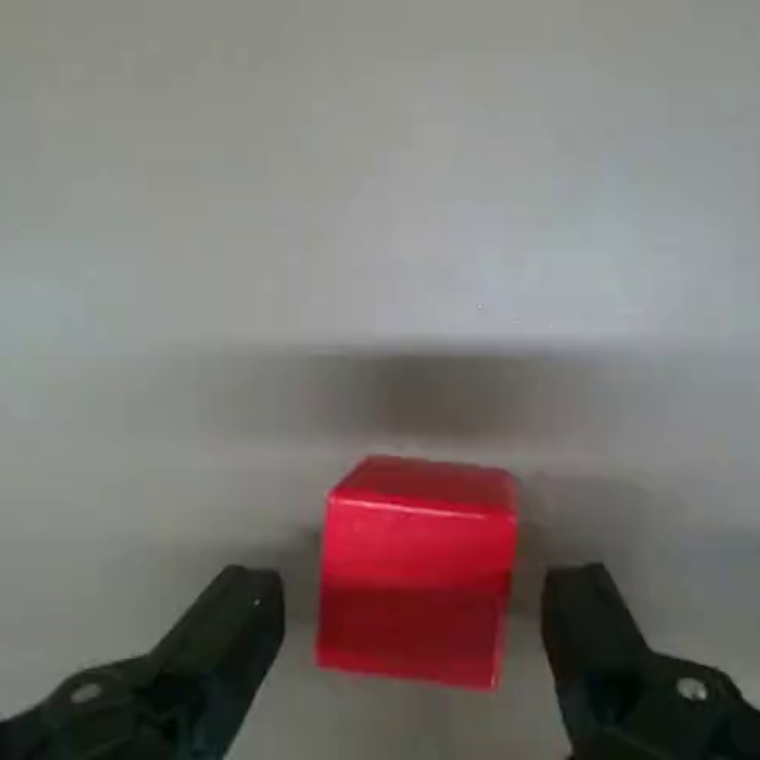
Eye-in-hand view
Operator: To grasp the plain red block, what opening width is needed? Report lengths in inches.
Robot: That'd be about 1.9in.
